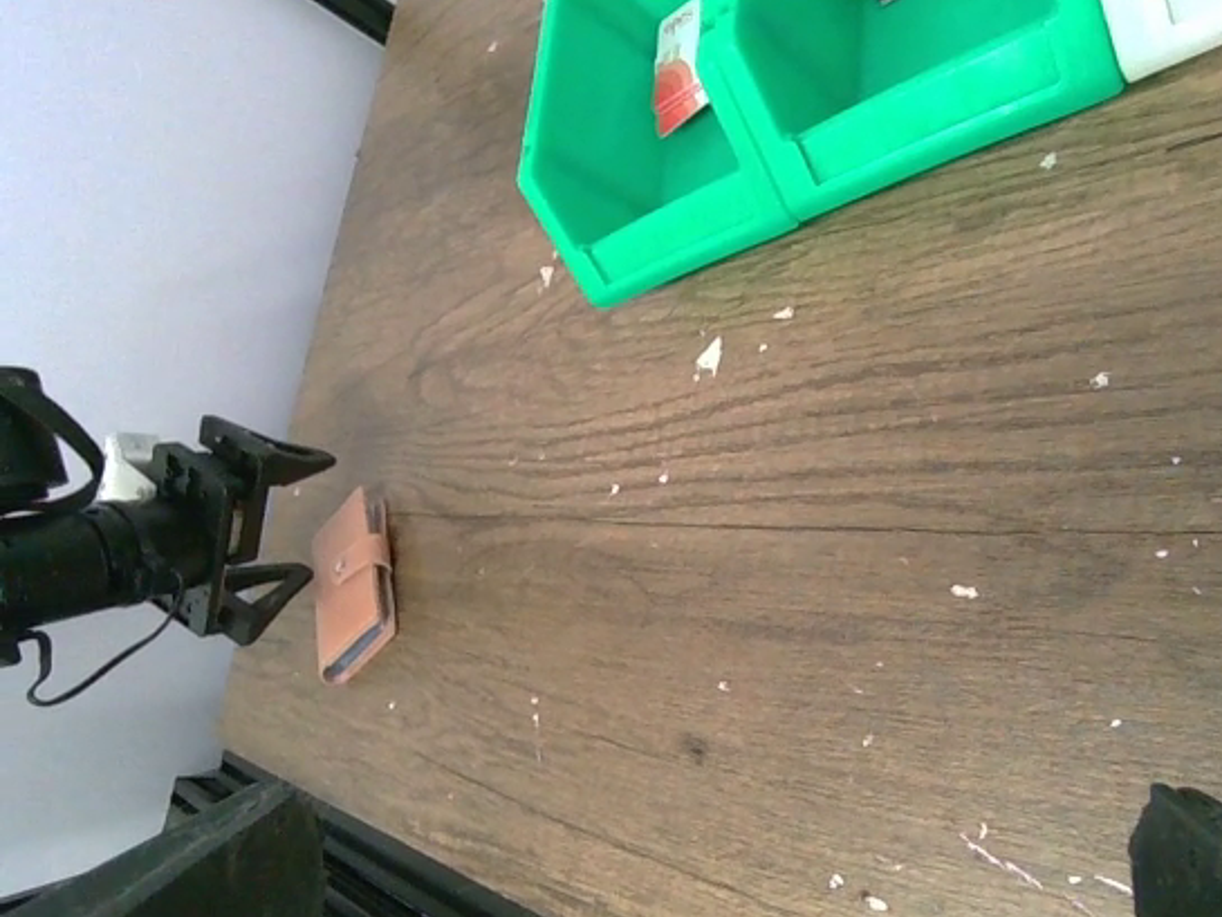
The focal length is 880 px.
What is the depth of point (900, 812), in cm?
28.3
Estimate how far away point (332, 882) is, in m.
0.51
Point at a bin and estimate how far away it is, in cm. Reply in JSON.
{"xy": [810, 61], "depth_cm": 34.0}
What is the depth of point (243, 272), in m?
0.77
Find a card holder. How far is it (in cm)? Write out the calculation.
Position in the image: (355, 624)
Opposite edges: (350, 496), (358, 671)
Size in the image = sqrt((358 - 350)**2 + (671 - 496)**2) = 175 px
Physical size ~ 11.6 cm
Distance = focal length * physical size / size in the image = 880 * 11.6 / 175 = 58.3 cm
